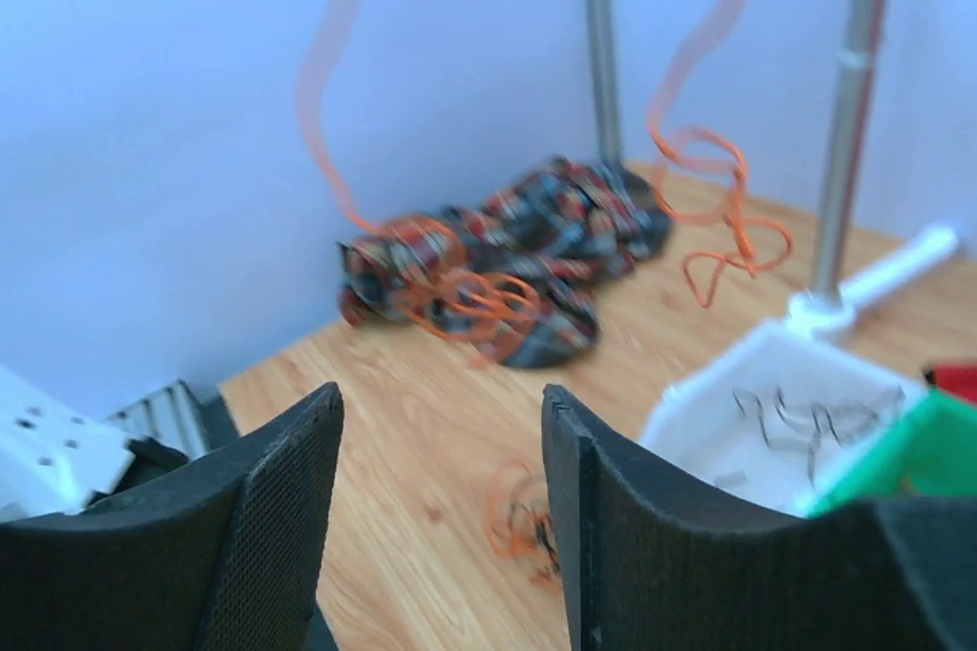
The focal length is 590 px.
The gripper backs away from the green bin at <953, 450> by moving to the left.
The white bin at <790, 389> is placed, relative to the green bin at <953, 450>, to the left in this shot.
